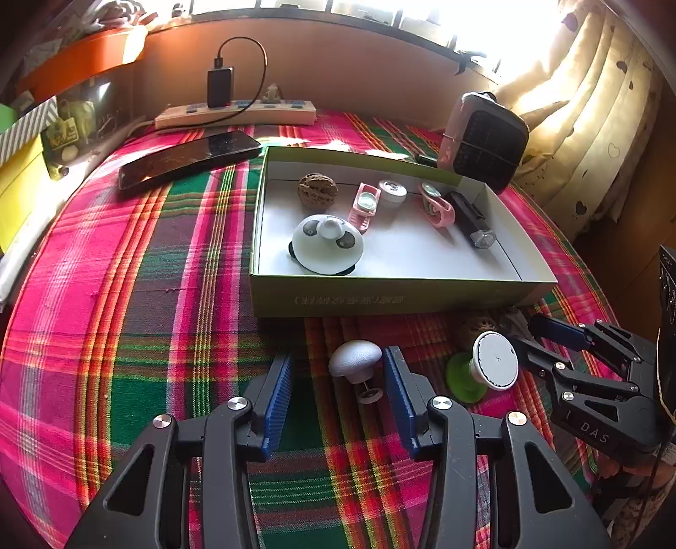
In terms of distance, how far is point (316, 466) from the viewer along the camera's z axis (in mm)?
98

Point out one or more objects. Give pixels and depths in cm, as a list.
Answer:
- power strip (241, 119): 30.7 cm
- pink clip (366, 206): 18.1 cm
- small round tin (392, 192): 20.9 cm
- shallow green-sided box (380, 298): 13.6 cm
- white mushroom-shaped knob (355, 363): 10.9 cm
- panda-faced disc (328, 243): 15.4 cm

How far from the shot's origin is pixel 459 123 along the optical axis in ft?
0.812

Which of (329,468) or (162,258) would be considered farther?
(162,258)

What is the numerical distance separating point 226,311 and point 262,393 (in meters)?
0.067

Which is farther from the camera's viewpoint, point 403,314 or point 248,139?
point 248,139

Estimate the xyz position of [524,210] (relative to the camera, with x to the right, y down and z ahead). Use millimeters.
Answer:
(315, -130, 343)

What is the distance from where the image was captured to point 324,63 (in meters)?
0.372

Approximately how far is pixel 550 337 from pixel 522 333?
3.3 centimetres

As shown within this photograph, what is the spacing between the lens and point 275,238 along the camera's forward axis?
173mm

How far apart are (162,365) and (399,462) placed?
130 mm

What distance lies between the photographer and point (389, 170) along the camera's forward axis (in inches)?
8.96

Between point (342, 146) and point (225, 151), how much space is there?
0.151 metres

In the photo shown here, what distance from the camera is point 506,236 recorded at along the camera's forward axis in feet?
0.744

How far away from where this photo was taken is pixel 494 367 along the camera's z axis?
0.111 meters

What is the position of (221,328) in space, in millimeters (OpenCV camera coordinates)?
(-63, 22, 129)

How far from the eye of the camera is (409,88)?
42.6 centimetres
